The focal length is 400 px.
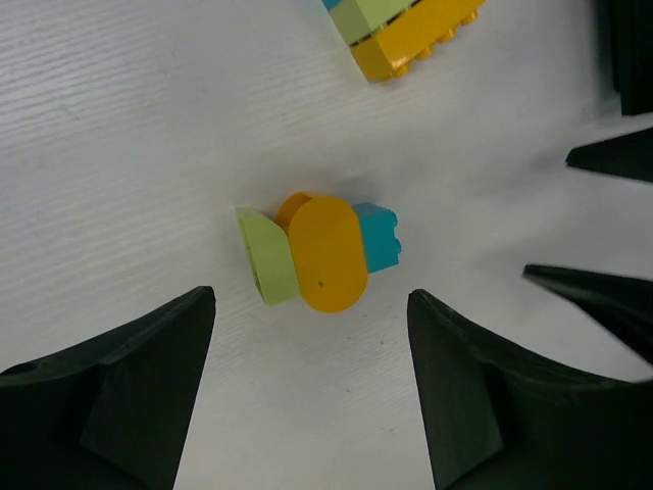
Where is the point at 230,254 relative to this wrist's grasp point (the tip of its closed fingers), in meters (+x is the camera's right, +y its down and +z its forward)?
(-0.045, -0.015, 0.069)

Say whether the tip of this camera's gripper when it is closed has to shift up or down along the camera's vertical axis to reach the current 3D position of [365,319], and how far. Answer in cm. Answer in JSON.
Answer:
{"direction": "down", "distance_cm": 2.7}

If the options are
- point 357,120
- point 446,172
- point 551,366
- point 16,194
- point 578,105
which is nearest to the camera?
point 551,366

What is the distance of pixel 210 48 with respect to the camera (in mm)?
191

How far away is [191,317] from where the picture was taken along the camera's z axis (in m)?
0.125

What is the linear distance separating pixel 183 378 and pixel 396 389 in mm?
197

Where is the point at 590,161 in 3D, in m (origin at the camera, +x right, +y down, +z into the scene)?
(0.142, -0.047, 0.210)

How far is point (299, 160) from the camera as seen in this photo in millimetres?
218

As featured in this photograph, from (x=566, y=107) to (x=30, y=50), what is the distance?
12.17 inches

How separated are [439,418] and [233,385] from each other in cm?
16.1

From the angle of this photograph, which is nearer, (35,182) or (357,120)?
(35,182)

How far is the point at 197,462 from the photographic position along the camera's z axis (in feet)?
0.797

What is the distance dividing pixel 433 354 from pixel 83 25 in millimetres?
196

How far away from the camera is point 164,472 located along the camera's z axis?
106mm

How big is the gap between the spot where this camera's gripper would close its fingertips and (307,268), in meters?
0.054

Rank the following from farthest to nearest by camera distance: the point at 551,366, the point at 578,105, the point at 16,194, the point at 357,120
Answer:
1. the point at 578,105
2. the point at 357,120
3. the point at 16,194
4. the point at 551,366

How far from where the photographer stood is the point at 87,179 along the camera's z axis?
0.615 feet

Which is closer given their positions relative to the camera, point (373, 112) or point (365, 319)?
point (373, 112)

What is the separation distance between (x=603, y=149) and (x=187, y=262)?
0.221m

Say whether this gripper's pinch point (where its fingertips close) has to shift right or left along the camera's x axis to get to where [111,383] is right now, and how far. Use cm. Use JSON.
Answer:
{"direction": "left", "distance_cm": 3.7}

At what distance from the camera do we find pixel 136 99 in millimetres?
186

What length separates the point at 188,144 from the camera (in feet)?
0.650

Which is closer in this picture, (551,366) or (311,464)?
(551,366)

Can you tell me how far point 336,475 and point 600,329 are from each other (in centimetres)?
25.3

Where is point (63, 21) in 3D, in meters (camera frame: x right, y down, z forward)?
(-0.112, -0.099, 0.170)

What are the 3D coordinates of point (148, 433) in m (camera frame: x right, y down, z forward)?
(-0.042, 0.044, 0.096)

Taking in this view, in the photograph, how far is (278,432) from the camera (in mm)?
257
